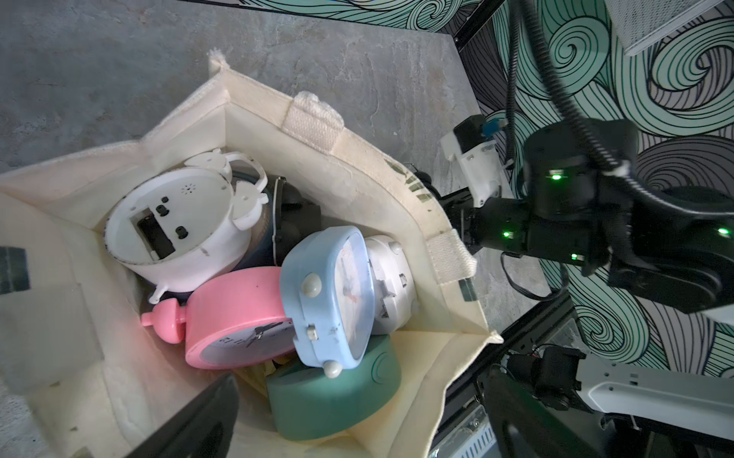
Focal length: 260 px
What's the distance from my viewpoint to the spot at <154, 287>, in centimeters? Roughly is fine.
Around 21 cm.

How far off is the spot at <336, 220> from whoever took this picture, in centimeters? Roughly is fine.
Around 28 cm.

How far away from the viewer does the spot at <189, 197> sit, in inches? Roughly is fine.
The camera is 8 in from the spot at <189, 197>.

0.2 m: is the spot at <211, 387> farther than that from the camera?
nope

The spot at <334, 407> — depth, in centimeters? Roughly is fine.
That's 20 cm.

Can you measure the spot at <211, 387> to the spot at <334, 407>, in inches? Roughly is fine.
About 6 in.

